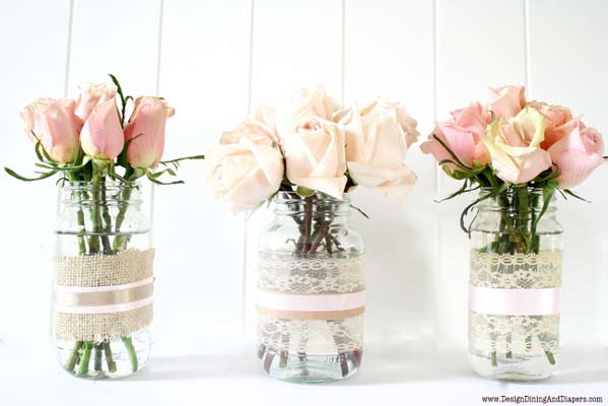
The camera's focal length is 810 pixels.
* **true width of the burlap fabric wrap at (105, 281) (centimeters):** 10.0
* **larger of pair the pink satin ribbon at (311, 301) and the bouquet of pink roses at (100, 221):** bouquet of pink roses
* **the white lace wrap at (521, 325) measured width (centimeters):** 7.9
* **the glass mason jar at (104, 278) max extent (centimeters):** 17.4
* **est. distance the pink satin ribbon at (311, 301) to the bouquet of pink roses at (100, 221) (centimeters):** 20.1
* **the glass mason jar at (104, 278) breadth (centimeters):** 8.7
